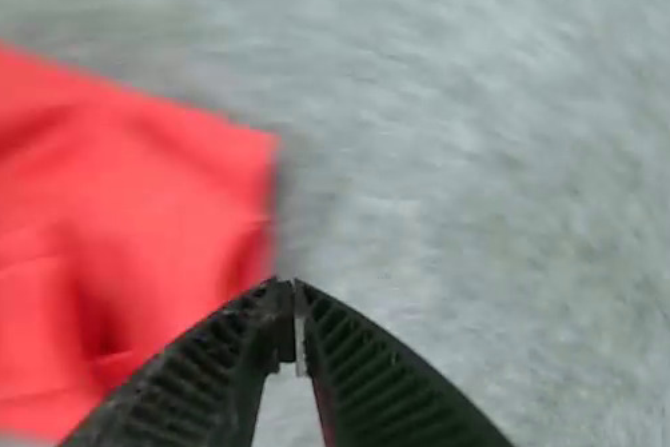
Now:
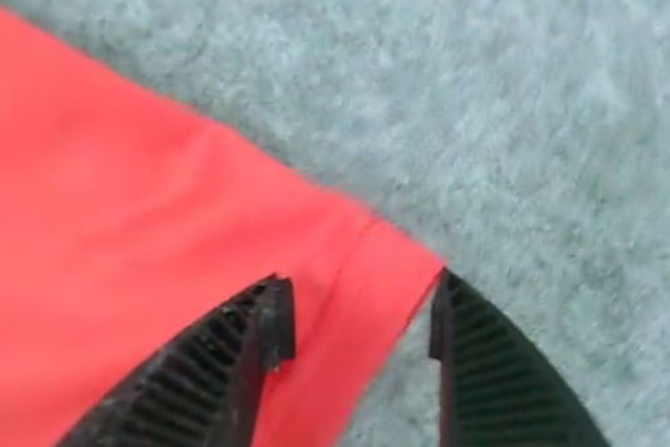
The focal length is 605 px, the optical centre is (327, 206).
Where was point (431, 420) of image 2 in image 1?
[370, 232]
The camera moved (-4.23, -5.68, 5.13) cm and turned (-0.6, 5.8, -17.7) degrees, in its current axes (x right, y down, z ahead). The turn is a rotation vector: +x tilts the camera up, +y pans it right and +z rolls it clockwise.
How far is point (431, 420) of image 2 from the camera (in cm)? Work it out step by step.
In image 1: (370, 232)
Lens distortion: small
With the camera's turn undone = (370, 232) rotated by (0.6, -5.8, 17.7) degrees = (301, 228)
Parallax in y = 228 − 420 = -192 px
Pixels from centre = 228 − 206 = 22 px
Depth = (focal length × move down − pixels from centre × move ahead) / parallax = (605 × (-5.68) − 22 × 5.13) / (-192) = (-3436.4 − 112.86) / (-192) = -3549.26 / (-192) = 18.5 cm
